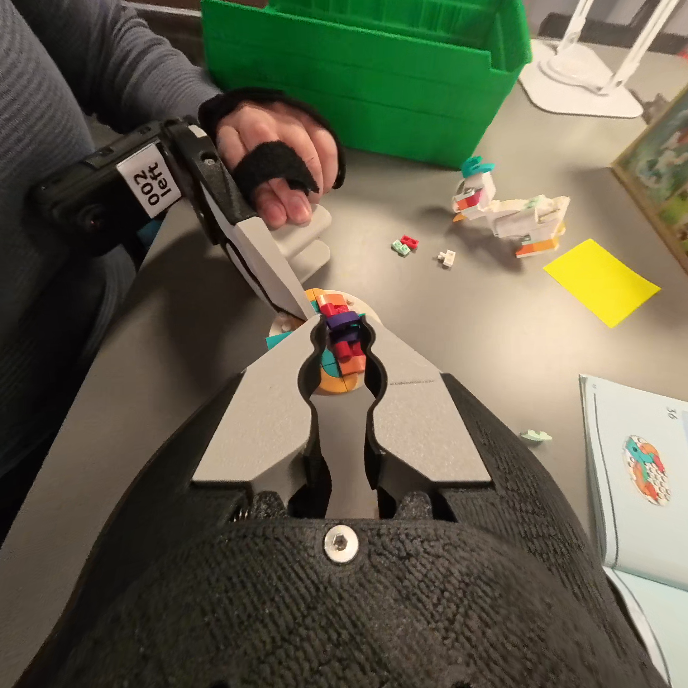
lens-to-yellow note @ (599, 286) distance - 271 mm
distance camera to the white lego bird model @ (510, 216) - 259 mm
depth gap the open instruction booklet @ (632, 465) vs the round lego build @ (335, 387) - 58 mm
spatial distance the green bin @ (357, 74) to the yellow note @ (599, 286) - 299 mm
measured distance the round lego build @ (335, 387) to the open instruction booklet @ (632, 465) - 220 mm
distance between point (442, 463) and the white lego bird model @ (510, 216) - 269 mm
